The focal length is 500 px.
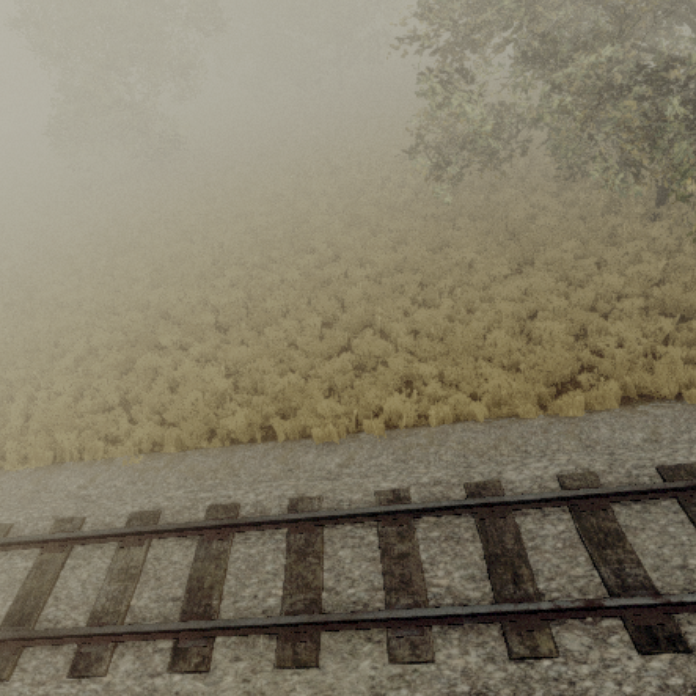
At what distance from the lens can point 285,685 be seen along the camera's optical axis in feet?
20.1

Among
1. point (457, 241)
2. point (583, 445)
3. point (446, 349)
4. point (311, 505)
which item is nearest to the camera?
point (311, 505)

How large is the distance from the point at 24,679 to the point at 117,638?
1263 mm

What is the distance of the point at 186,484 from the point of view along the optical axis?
29.7ft

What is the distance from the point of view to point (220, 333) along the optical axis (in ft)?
46.0

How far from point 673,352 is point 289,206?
15.3m

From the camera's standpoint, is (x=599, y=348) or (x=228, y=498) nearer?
(x=228, y=498)

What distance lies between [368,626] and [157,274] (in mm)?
13702

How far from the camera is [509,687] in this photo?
5890 mm

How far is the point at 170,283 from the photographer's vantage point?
16705 millimetres

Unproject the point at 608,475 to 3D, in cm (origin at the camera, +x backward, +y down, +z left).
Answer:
(-794, 189, -388)

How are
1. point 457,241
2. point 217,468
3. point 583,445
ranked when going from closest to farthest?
1. point 583,445
2. point 217,468
3. point 457,241

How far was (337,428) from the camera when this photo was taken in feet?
33.5

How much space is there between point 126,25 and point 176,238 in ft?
49.2

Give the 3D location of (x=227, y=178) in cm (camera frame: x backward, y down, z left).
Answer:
(-2534, -881, 631)

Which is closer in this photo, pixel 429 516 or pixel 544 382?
pixel 429 516

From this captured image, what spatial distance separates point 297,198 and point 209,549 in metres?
17.0

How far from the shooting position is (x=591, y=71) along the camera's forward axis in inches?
462

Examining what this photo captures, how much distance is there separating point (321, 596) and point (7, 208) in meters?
31.4

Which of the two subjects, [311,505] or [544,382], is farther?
[544,382]

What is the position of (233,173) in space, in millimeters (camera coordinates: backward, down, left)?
(-26510, -9468, 6263)
